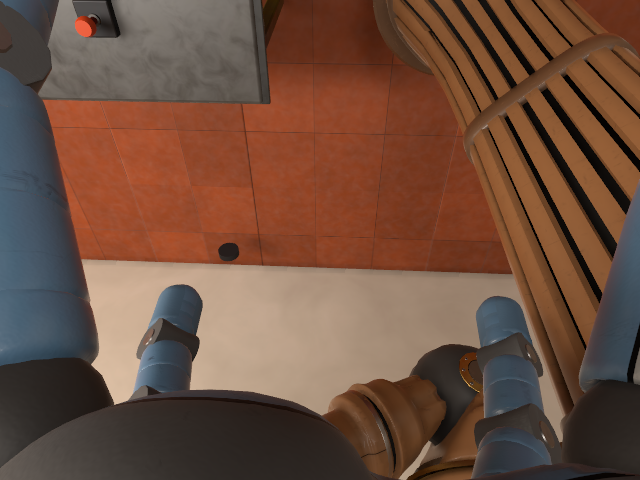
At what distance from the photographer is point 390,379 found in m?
2.268

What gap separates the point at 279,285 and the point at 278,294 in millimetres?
71

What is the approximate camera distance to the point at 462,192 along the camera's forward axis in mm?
2385

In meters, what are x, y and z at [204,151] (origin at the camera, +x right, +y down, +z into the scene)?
(-0.590, -0.452, 2.296)

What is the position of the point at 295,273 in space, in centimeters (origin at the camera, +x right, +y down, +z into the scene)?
(-15.3, 20.9, 280.2)

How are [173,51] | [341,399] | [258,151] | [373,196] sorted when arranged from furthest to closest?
1. [373,196]
2. [258,151]
3. [173,51]
4. [341,399]

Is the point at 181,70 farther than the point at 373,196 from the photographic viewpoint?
No

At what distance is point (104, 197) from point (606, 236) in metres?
2.501

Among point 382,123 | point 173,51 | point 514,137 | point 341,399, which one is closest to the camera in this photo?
point 341,399

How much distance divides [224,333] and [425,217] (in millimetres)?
1287

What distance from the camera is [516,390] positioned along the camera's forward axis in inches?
6.61

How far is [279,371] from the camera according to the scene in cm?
230.4

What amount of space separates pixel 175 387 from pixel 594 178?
2.441 feet

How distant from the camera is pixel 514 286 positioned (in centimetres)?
271.5

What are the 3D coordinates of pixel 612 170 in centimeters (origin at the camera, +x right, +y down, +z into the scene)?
(45.2, -10.7, 69.5)

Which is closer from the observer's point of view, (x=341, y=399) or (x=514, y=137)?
(x=341, y=399)

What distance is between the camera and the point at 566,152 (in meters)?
0.784

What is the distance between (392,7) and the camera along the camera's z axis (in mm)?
1495

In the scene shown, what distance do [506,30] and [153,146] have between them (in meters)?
1.744

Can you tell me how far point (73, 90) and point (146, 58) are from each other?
0.795 feet

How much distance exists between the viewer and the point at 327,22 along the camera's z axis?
184.1cm

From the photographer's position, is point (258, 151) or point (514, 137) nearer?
point (514, 137)

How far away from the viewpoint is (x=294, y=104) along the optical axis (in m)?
2.094
